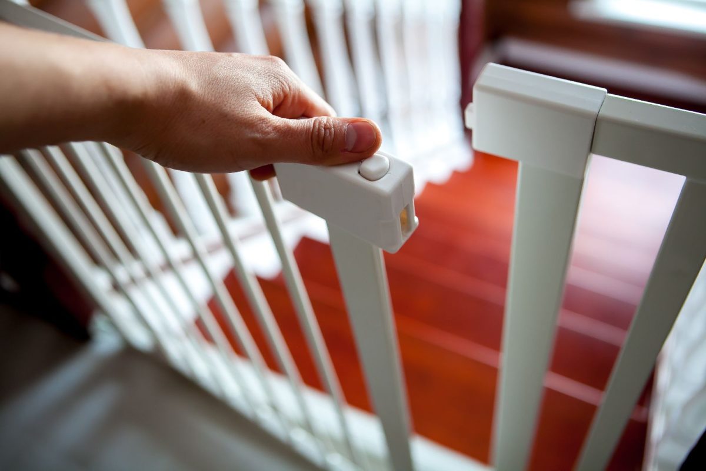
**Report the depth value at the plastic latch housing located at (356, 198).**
~0.448 m

